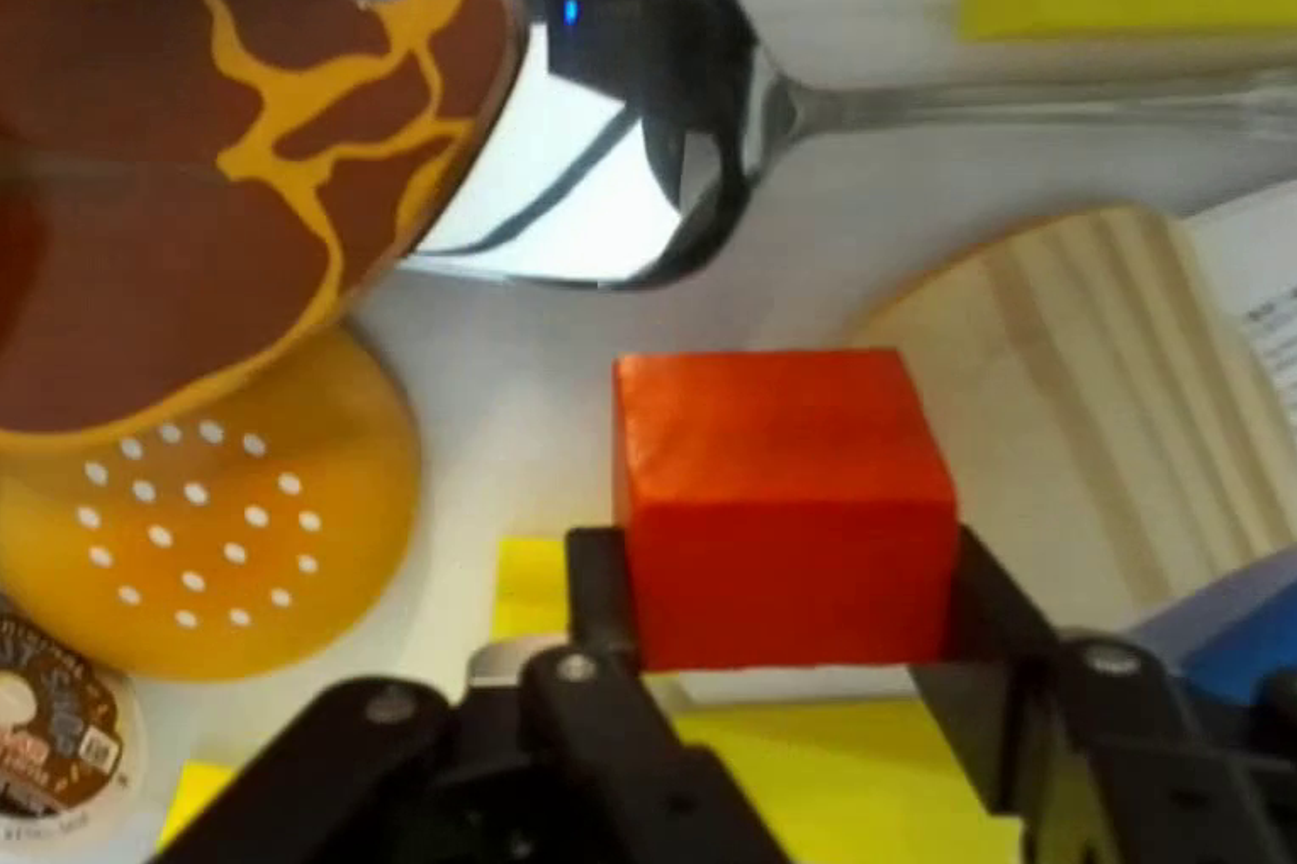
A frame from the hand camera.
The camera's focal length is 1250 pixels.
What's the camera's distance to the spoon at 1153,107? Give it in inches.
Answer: Approximately 7.4 inches
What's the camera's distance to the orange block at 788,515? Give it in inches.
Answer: Approximately 5.9 inches
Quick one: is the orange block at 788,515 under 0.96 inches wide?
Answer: No
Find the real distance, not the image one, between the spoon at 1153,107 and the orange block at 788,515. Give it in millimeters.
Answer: Approximately 94 millimeters
